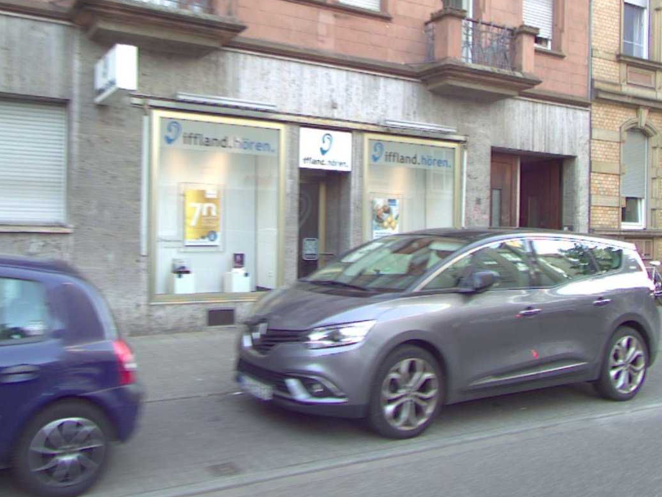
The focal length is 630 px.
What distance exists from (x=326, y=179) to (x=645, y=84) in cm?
873

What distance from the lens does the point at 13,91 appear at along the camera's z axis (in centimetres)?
747

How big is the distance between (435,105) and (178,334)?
6.09 meters

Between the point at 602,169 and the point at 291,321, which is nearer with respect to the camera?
the point at 291,321

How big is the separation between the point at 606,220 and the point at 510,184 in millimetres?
2712

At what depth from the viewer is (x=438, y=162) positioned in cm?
1180

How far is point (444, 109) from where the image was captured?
11.7m

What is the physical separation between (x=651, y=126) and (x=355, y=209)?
8.64 meters

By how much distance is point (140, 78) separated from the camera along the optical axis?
8457 mm

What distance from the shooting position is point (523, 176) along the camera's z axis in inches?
584

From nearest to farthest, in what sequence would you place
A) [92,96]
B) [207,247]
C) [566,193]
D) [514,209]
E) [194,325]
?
[92,96] → [194,325] → [207,247] → [566,193] → [514,209]

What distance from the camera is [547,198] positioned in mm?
14316

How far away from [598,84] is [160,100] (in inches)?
395

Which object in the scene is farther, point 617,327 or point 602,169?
point 602,169

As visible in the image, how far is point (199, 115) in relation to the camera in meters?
9.01

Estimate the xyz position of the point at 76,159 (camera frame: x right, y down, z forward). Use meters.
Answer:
(-3.37, -1.14, 8.00)

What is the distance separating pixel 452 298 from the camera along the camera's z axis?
543cm

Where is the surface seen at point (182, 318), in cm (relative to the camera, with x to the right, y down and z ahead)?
(-214, 97, 892)

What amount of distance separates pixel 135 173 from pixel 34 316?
16.5 feet

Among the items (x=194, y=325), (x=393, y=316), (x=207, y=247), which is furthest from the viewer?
(x=207, y=247)

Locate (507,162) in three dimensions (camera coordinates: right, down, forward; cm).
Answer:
(349, -168, 1335)

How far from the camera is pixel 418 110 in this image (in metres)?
11.4

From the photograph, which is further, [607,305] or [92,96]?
[92,96]
